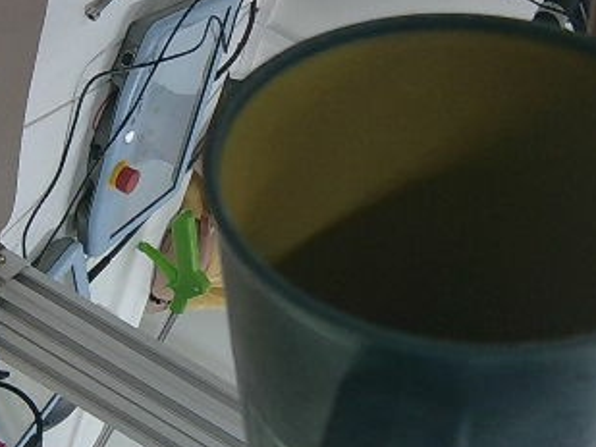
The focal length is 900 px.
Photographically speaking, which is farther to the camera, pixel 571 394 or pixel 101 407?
pixel 101 407

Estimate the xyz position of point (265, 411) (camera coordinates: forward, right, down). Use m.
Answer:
(0.133, -0.005, 0.028)

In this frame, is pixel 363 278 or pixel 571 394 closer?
pixel 571 394

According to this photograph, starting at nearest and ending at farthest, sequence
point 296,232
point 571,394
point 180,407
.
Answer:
point 571,394 → point 296,232 → point 180,407

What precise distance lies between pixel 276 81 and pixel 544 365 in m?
0.069

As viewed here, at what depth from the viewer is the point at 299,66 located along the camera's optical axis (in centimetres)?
15.3

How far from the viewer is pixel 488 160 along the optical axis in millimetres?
172

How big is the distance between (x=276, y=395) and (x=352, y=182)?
2.33 inches

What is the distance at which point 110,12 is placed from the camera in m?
0.820

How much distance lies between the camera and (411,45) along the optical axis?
0.160 metres

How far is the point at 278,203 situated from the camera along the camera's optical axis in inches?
6.54

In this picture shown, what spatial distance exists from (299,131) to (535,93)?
1.68 inches

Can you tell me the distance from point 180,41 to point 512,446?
0.861 m

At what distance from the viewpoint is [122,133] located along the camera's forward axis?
3.003ft

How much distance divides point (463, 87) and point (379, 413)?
78 millimetres

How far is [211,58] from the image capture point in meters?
1.060

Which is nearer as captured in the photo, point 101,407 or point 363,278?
point 363,278

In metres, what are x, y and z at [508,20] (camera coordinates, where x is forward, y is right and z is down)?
(0.157, 0.037, -0.036)

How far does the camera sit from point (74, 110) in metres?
0.852

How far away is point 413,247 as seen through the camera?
7.28 inches

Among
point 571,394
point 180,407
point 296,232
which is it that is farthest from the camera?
point 180,407

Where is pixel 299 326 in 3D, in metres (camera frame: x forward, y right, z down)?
(0.115, 0.000, 0.013)
